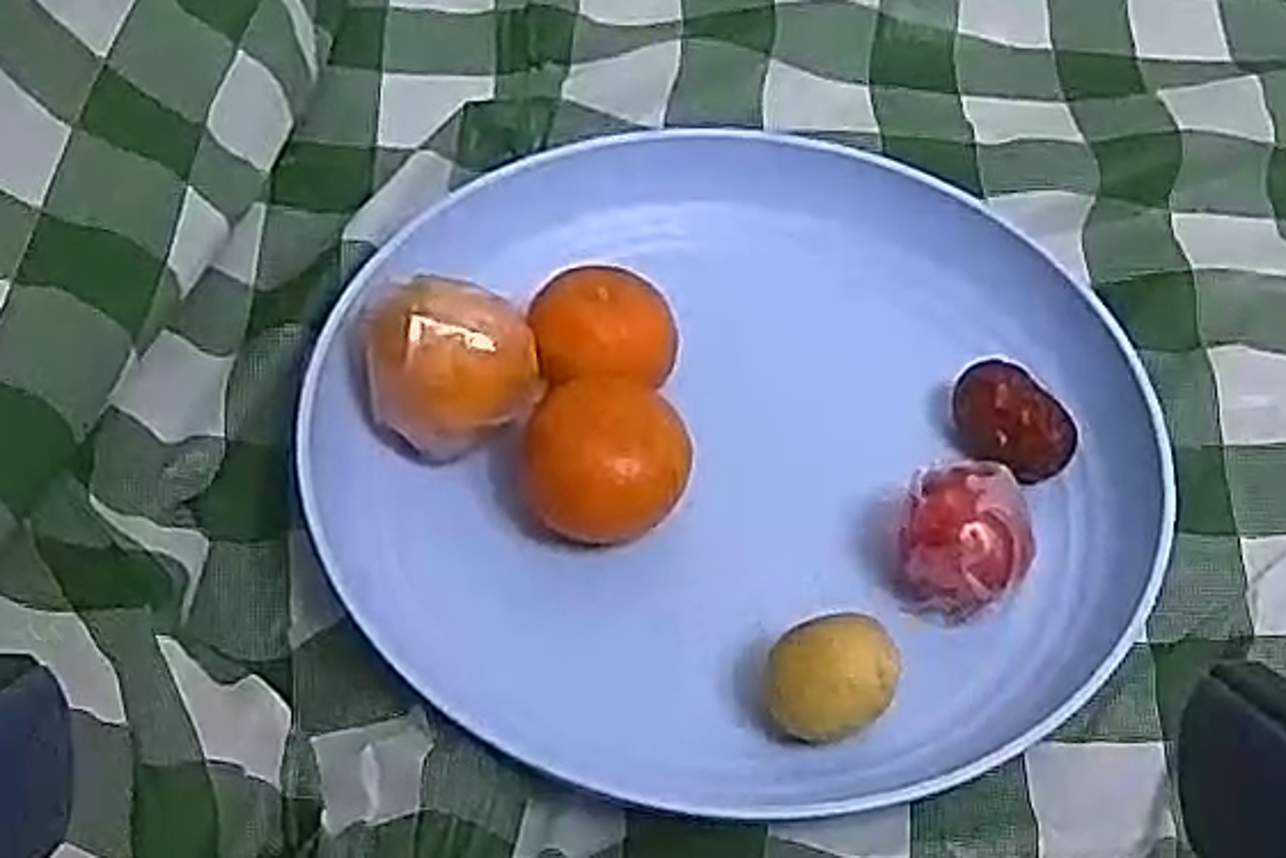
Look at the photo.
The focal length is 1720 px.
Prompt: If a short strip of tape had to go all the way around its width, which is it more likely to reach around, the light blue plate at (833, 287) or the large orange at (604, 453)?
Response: The large orange.

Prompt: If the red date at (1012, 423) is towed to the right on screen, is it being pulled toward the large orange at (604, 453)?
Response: No.

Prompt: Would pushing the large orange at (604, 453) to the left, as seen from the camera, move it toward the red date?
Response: No.

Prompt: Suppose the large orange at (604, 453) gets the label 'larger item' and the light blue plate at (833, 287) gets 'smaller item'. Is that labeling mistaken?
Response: Yes.

